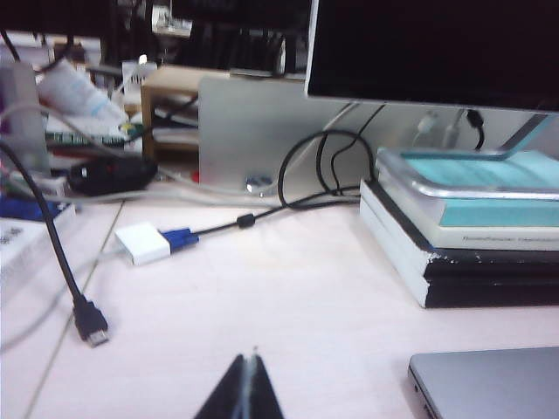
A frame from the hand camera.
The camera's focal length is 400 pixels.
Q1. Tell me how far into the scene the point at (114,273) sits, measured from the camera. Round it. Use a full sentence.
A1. The range from the camera to the point at (114,273) is 15 in.

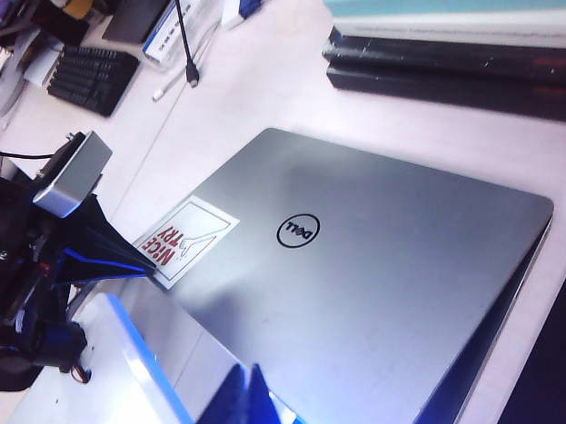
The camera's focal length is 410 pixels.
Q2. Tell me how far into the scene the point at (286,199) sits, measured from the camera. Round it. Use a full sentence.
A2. The range from the camera to the point at (286,199) is 16 in.

